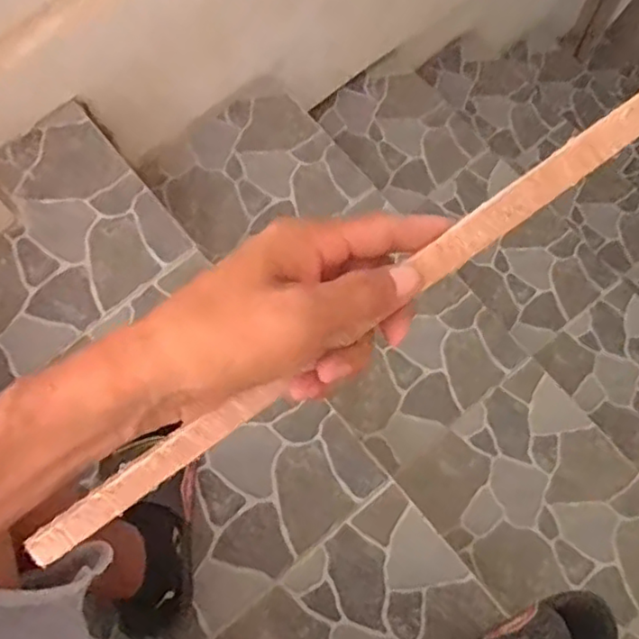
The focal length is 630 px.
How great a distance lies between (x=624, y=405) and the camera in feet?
3.742

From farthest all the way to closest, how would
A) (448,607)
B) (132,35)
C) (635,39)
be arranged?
(635,39), (132,35), (448,607)

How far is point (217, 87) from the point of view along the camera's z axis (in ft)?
3.551

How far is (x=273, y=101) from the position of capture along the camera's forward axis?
113.9 cm

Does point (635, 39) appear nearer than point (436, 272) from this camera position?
No

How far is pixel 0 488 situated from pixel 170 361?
88 millimetres

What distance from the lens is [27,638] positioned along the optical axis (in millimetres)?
366

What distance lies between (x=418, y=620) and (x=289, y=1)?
36.59 inches

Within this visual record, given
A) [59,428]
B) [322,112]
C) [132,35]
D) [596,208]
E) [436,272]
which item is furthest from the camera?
[596,208]

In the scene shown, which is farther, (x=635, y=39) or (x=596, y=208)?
(x=635, y=39)

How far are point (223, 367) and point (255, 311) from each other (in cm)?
2.5

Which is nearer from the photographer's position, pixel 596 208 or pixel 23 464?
pixel 23 464

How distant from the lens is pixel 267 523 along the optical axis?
739mm

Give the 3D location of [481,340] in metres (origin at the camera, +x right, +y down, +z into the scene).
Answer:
(0.261, 0.034, 0.990)

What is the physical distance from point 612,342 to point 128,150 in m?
0.933

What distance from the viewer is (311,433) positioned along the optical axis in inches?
30.12

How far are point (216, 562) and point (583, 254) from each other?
92.0cm

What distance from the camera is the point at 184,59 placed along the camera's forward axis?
986 mm

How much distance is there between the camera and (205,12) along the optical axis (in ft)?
3.107

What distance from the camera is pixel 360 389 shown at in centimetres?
101.1

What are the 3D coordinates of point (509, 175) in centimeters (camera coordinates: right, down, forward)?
(38.6, -29.1, 126.1)

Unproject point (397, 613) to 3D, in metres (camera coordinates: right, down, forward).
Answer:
(0.091, 0.341, 0.707)

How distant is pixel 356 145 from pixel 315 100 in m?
0.121
